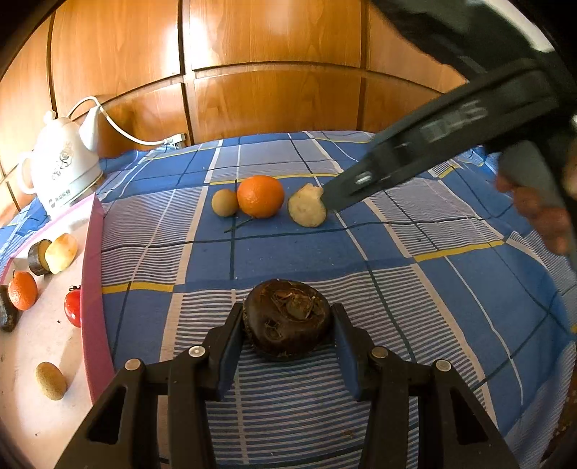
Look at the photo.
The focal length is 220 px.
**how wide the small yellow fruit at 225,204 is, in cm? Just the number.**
2.4

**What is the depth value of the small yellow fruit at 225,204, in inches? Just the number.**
7.4

